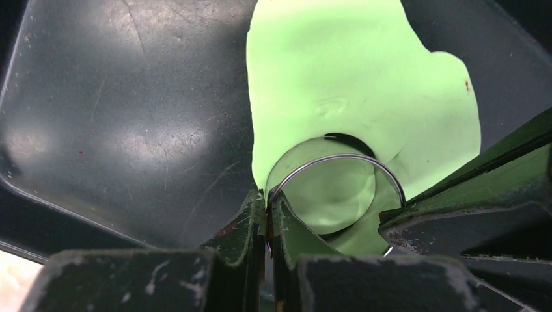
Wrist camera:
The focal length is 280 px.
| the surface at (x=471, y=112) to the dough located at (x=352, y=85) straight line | 0.070 metres. |
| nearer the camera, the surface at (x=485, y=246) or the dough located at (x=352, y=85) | The surface at (x=485, y=246). |
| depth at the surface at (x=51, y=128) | 0.141 metres. |
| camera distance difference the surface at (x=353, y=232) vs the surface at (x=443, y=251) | 0.056 metres. |
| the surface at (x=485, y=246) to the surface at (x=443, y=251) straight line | 0.020 metres. |
